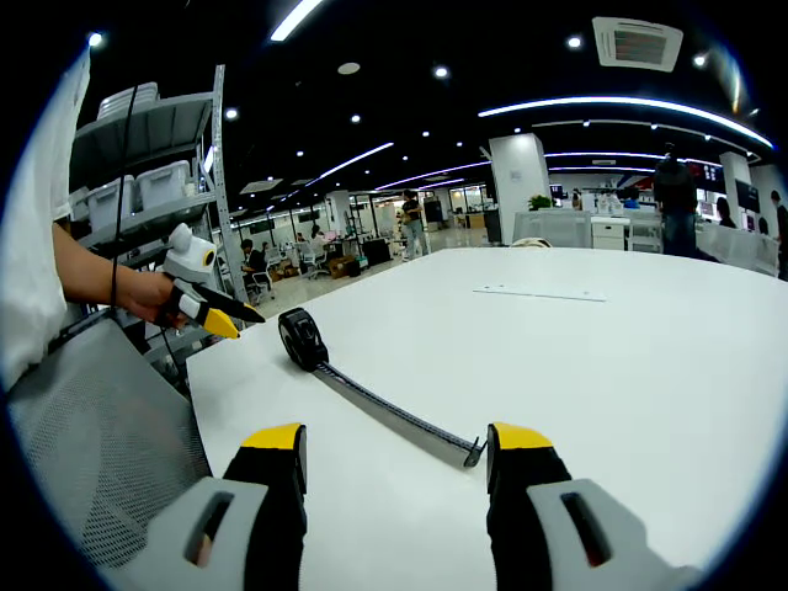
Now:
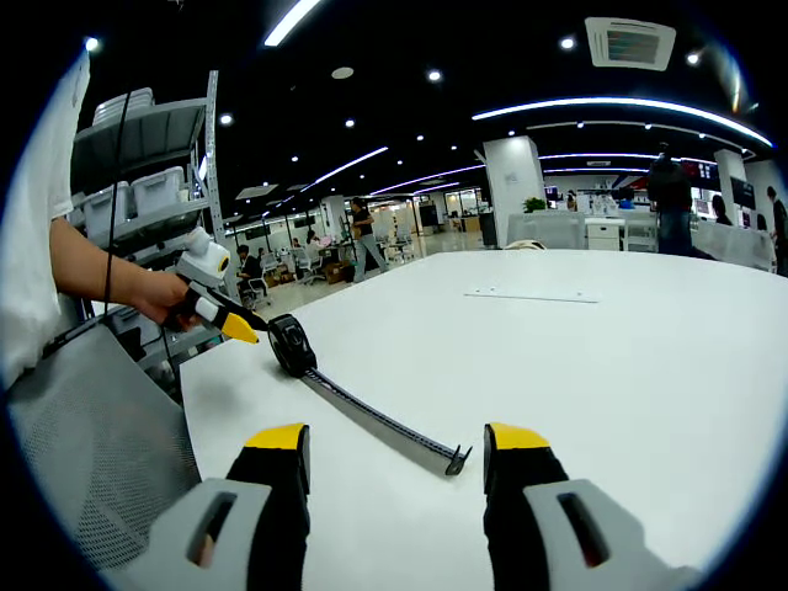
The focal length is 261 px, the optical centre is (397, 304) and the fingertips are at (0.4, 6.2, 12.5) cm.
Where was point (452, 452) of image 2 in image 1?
[470, 445]
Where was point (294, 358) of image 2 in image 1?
[306, 352]
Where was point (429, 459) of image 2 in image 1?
[446, 452]
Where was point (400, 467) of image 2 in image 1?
[415, 460]
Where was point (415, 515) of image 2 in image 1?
[417, 514]
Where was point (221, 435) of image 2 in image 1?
[229, 429]
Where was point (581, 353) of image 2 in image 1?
[588, 351]
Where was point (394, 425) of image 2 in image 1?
[411, 418]
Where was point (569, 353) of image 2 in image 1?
[576, 351]
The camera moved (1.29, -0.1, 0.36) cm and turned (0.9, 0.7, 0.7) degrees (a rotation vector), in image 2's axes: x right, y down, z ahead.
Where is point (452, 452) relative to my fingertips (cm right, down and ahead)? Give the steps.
In image 1: (470, 445)
Lens distortion: too large to triangulate
Estimated depth ≈ 17.8 cm
Right of the camera ≈ 4.3 cm
Down from the camera ≈ 11.7 cm
From the fingertips = (right, down, depth) − fingertips = (4.3, 11.7, 17.8) − (0.4, 6.2, 12.5) = (3.9, 5.5, 5.3) cm
Between the fingers? no
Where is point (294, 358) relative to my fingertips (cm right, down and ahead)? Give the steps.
In image 1: (306, 352)
Lens distortion: small
With the camera's turn undone = (306, 352) rotated by (-0.9, -0.7, -0.7) degrees = (303, 358)
Parallax in x = 303 − 294 = 9 px, too small to triangulate
Estimated depth ≈ 34.7 cm
Right of the camera ≈ -14.7 cm
Down from the camera ≈ 7.9 cm
From the fingertips = (right, down, depth) − fingertips = (-14.7, 7.9, 34.7) − (0.4, 6.2, 12.5) = (-15.1, 1.7, 22.2) cm
Between the fingers? no
